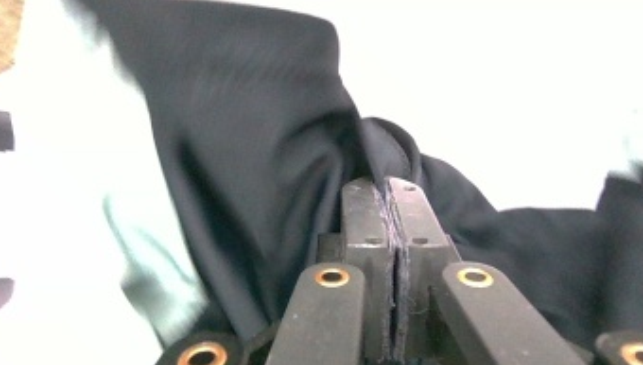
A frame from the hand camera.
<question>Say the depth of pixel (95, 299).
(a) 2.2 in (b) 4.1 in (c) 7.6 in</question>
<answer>(c)</answer>
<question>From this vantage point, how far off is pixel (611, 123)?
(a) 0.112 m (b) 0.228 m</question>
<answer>(b)</answer>
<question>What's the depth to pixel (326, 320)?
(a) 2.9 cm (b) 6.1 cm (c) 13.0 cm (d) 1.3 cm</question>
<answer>(b)</answer>
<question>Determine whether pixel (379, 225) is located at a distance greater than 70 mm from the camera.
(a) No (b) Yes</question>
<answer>(b)</answer>
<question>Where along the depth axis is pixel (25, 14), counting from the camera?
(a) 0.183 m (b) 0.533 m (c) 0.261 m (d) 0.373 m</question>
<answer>(c)</answer>
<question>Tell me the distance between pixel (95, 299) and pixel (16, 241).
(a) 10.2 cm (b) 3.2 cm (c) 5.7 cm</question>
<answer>(c)</answer>
